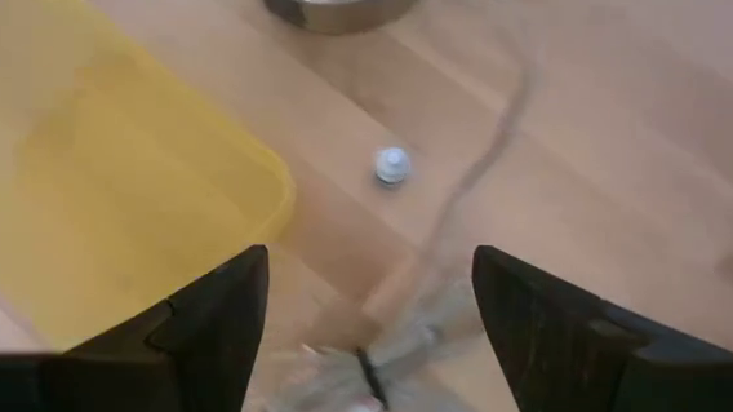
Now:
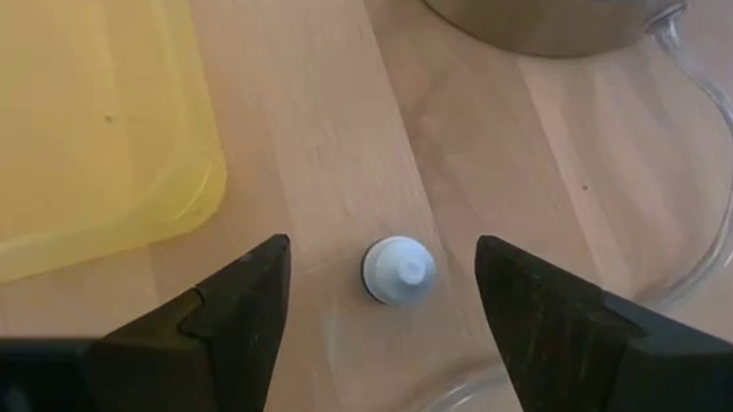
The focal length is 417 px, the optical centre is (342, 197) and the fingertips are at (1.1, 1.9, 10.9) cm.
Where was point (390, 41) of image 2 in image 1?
[316, 65]
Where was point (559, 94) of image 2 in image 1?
[414, 32]
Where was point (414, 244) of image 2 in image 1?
[392, 149]
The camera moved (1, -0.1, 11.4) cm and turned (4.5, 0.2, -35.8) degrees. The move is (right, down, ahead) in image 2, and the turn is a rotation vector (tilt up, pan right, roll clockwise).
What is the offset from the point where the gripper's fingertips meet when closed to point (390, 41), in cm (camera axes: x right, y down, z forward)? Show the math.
Match in image 1: (316, 65)
Lens distortion: small
Without the rotation = (316, 65) rotated by (-4.5, -0.2, 35.8) degrees = (386, 107)
Disparity in y = 107 - 41 = 66 px
Pixels from centre = 107 - 197 = -90 px
Depth = (focal length · move down - pixels from centre · move ahead) / disparity = (417 · (-0.1) - (-90) · 11.4) / 66 = (-41.7 - (-1026)) / 66 = 984.3 / 66 = 14.9 cm
Right of the camera = (x - centre x) · depth / focal length = (390 - 342) · 14.9 / 417 = 1.7 cm
Down from the camera = (y - centre y) · depth / focal length = (41 - 197) · 14.9 / 417 = -5.6 cm
From the fingertips = (right, down, depth) - fingertips = (1.7, -5.6, 14.9) - (1.1, 1.9, 10.9) = (0.6, -7.5, 4.0) cm
Is that point where the fingertips would close? no
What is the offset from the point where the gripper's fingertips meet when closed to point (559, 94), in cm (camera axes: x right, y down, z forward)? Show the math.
Match in image 1: (414, 32)
Lens distortion: small
Without the rotation = (414, 32) rotated by (-4.5, -0.2, 35.8) degrees = (482, 137)
Disparity in x = 482 - 559 = -77 px
Pixels from centre = 482 - 342 = 140 px
Depth = (focal length · move right - pixels from centre · move ahead) / disparity = (417 · 1 - 140 · 11.4) / (-77) = (417 - 1596) / (-77) = -1179 / (-77) = 15.3 cm
Right of the camera = (x - centre x) · depth / focal length = (559 - 342) · 15.3 / 417 = 8.0 cm
Down from the camera = (y - centre y) · depth / focal length = (94 - 197) · 15.3 / 417 = -3.8 cm
From the fingertips = (right, down, depth) - fingertips = (8.0, -3.8, 15.3) - (1.1, 1.9, 10.9) = (6.9, -5.7, 4.4) cm
Is that point where the fingertips would close? no
